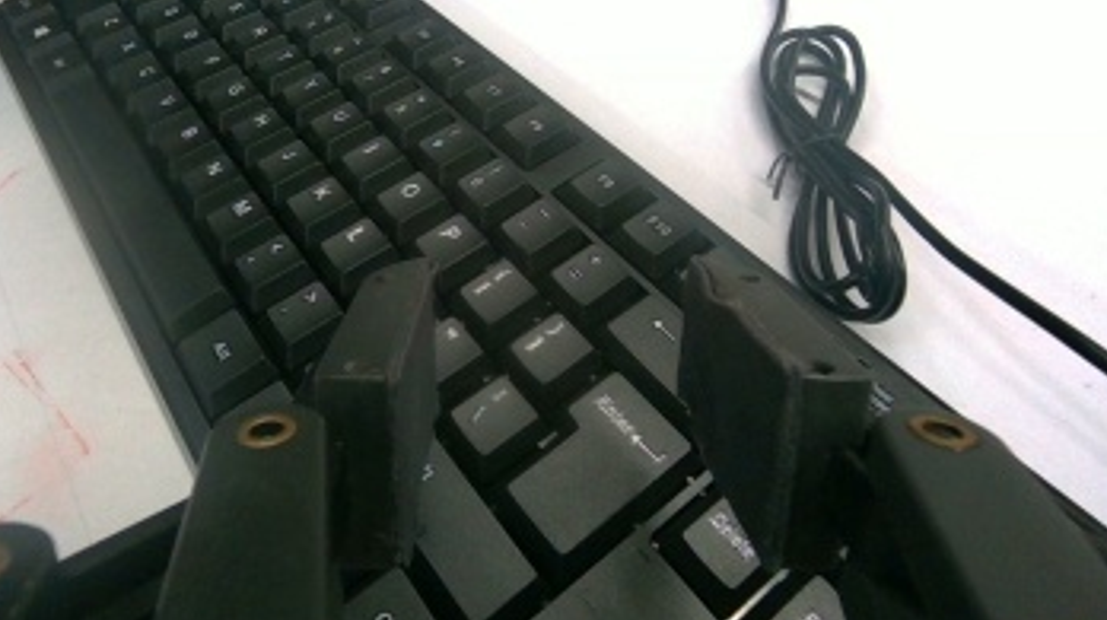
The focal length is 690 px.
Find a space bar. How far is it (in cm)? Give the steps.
Position in the image: (189, 297)
Endpoints: (109, 219), (159, 191)
Apparent span = √((159 - 109)² + (219 - 191)²) = 57 px
Actual span ≈ 1.4 cm
Depth = focal length × actual span / apparent span = 690 × 1.4 / 57 = 16.9 cm
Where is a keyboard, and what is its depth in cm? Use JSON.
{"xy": [294, 141], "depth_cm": 19.5}
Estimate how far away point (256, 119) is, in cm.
20.0
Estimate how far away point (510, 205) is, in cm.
17.5
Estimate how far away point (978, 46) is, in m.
0.24
